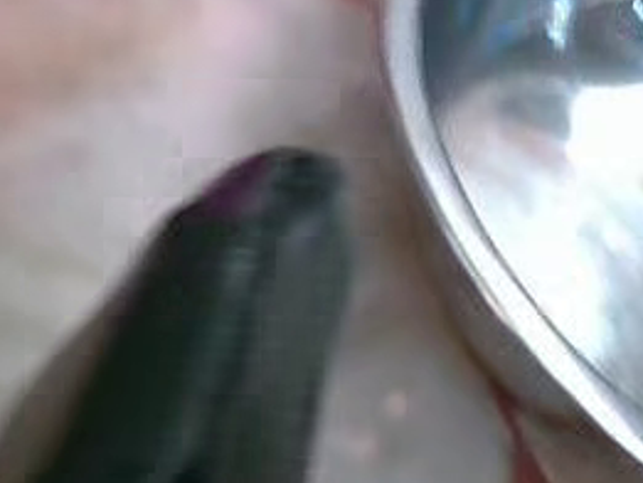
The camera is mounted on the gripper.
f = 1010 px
Question: Please tell me the depth of the spot at pixel x=291, y=77 as seen from the camera. (Unit: cm)
Answer: Approx. 22.7 cm

Question: Determine whether the spot at pixel x=250, y=139 is positioned at a distance of less than 50 cm from the camera. Yes or no?
Answer: Yes

Question: Quick one: depth of the spot at pixel x=422, y=336? (Unit: cm)
Answer: Approx. 20.1 cm

Question: Find the depth of the spot at pixel x=284, y=259. (Unit: cm)
Answer: Approx. 8.2 cm

